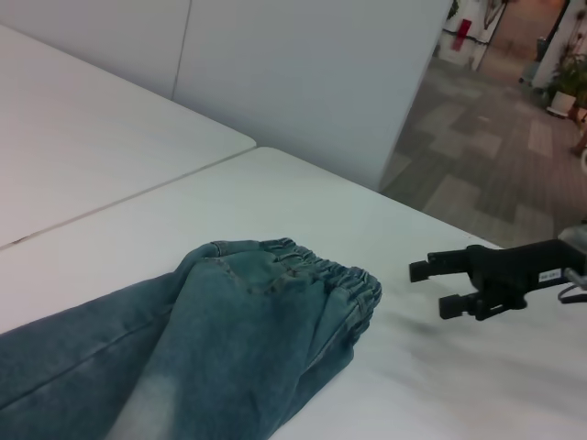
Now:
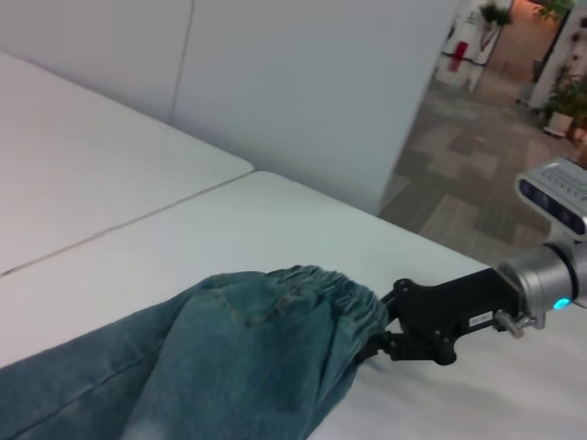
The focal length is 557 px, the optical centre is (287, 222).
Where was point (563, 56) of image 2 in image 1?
[568, 34]
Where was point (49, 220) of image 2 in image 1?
[58, 192]
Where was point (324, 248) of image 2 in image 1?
[325, 222]
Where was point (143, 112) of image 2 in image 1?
[147, 88]
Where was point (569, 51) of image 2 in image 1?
[573, 30]
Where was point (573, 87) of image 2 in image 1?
[577, 66]
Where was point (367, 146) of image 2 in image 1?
[368, 122]
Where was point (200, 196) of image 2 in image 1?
[204, 171]
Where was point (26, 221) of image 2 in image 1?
[36, 192]
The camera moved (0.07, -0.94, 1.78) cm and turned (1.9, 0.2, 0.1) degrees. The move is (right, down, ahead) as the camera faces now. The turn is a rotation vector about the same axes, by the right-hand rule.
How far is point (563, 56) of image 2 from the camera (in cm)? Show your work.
Same point in image 1: (568, 34)
Lens distortion: small
Without the rotation = (568, 34) rotated by (-1.9, -0.2, -0.1) degrees = (562, 54)
Parallax in y = 54 − 56 = -2 px, too small to triangulate
Depth by eye ≈ 468.6 cm
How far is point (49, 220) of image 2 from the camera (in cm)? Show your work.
Same point in image 1: (58, 192)
Lens distortion: small
Without the rotation = (58, 192) rotated by (-1.9, -0.2, -0.1) degrees = (56, 211)
Parallax in y = 211 − 220 = -9 px, too small to triangulate
Depth by eye ≈ 58.2 cm
